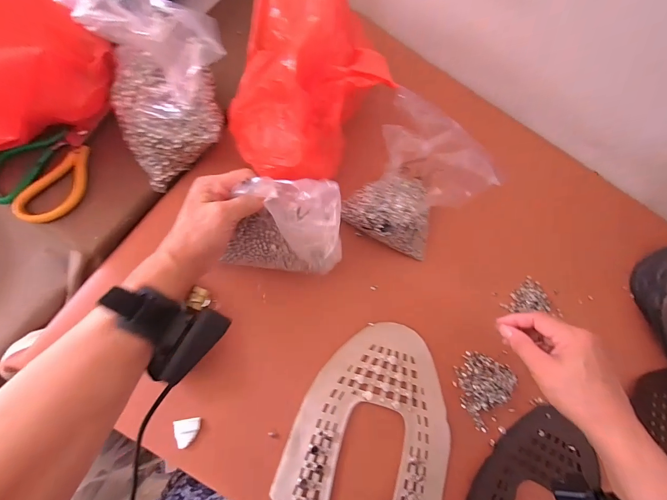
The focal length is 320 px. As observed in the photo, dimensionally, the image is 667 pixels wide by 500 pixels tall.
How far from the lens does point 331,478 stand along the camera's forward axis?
373mm

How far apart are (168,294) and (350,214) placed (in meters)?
0.245

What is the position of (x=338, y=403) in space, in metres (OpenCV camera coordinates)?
(0.006, 0.191, 0.394)

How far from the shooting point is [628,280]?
19.59 inches

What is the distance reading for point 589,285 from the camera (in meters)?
0.484

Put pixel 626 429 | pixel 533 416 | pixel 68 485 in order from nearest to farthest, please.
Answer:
pixel 68 485 < pixel 626 429 < pixel 533 416

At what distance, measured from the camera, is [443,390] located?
16.69 inches

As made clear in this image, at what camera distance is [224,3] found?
19.38 inches

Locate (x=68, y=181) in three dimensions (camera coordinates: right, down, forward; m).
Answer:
(-0.325, -0.084, 0.389)

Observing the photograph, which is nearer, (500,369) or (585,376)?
(585,376)

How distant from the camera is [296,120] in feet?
1.191

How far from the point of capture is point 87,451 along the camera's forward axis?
8.45 inches

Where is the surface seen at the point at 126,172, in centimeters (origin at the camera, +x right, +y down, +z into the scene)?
(-26.1, -9.8, 39.9)

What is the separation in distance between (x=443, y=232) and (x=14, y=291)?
0.593 m

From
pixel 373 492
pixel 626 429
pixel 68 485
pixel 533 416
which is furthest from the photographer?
pixel 533 416

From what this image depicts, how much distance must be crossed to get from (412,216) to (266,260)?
194 mm

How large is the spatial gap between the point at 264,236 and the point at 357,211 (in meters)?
0.133

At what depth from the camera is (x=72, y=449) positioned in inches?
7.99

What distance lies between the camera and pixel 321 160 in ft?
1.304

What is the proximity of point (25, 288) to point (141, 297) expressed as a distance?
31.9cm

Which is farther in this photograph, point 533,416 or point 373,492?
point 533,416

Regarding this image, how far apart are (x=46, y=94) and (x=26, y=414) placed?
29.7cm

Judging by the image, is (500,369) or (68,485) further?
(500,369)
